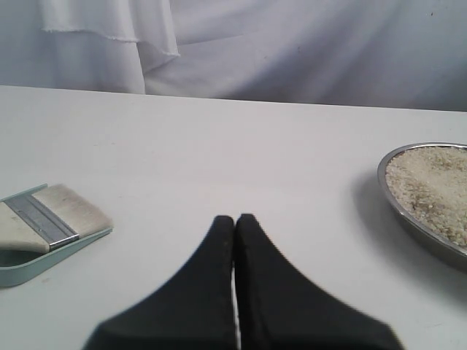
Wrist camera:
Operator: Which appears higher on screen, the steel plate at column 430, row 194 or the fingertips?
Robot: the steel plate at column 430, row 194
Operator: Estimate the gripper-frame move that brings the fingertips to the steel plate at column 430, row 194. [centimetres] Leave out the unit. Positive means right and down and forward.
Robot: (21.3, 10.1, 25.2)
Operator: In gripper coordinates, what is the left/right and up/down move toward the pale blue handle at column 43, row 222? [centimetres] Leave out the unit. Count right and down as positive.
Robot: (-18.7, 11.1)
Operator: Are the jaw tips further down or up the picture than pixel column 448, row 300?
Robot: up
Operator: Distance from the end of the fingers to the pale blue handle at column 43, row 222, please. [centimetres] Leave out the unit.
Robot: 30.3
